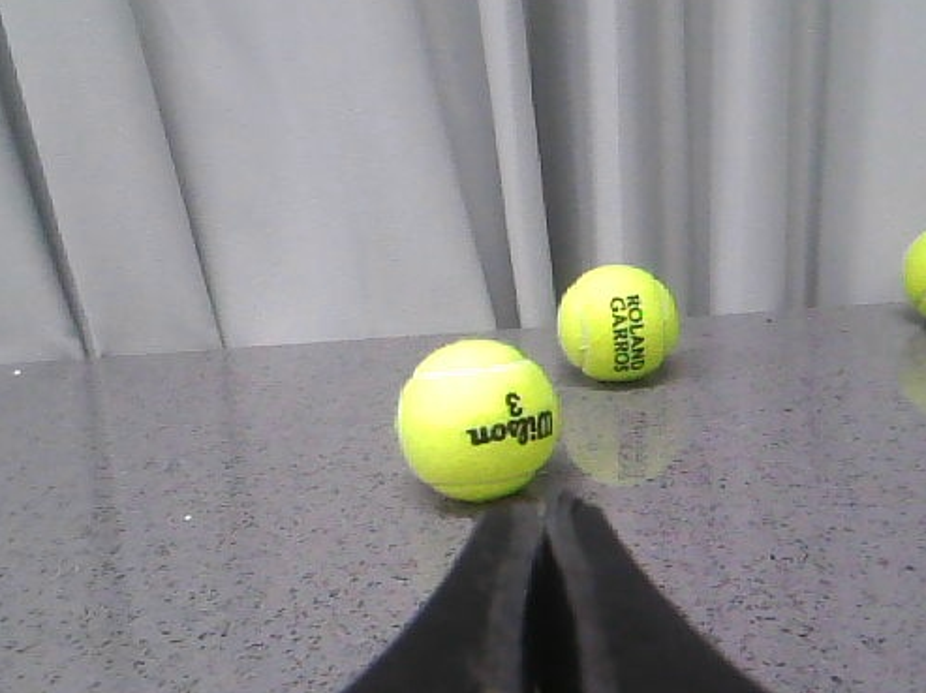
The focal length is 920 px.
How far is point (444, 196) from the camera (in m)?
0.64
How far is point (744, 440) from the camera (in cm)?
43.6
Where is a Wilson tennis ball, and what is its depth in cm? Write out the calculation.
Location: (476, 414)
Endpoints: (397, 420), (558, 420)
Size in the image = 558 − 397 = 161 px
Actual size ≈ 6.6 cm
Depth = focal length × actual size ÷ size in the image = 920 × 6.6 ÷ 161 = 37.7 cm
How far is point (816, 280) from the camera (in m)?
0.69
